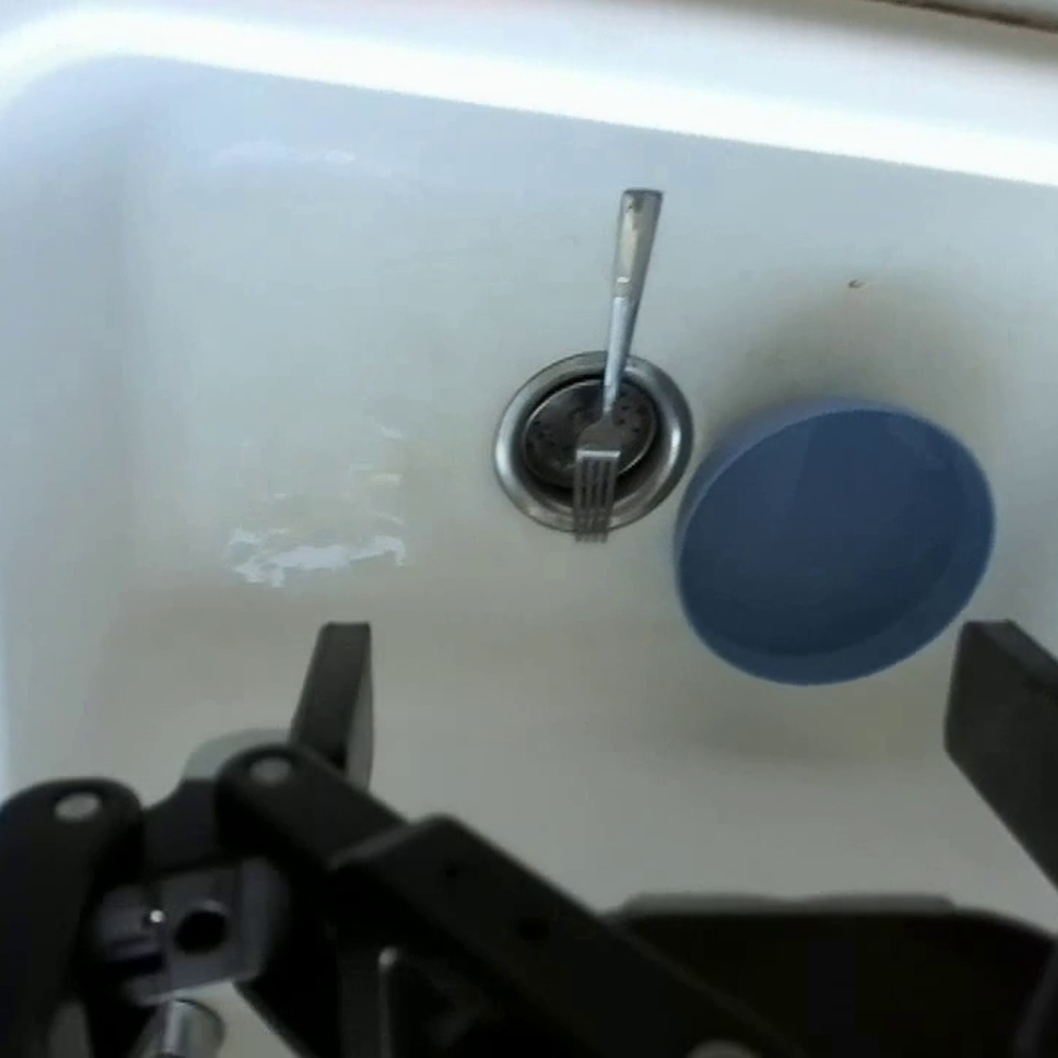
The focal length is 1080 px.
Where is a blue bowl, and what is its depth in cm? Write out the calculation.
Position in the image: (830, 544)
Endpoints: (674, 551), (996, 532)
Span in the image = √((996 − 674)² + (551 − 532)²) = 323 px
Physical span ≈ 17.7 cm
Distance = focal length × physical span / span in the image = 1080 × 17.7 / 323 = 59.2 cm
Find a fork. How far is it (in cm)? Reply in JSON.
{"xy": [617, 354], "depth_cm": 60.6}
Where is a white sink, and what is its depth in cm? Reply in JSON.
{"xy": [281, 366], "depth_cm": 57.5}
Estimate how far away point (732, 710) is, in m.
0.728
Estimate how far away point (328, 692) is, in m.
0.133
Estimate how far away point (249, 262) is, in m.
0.544
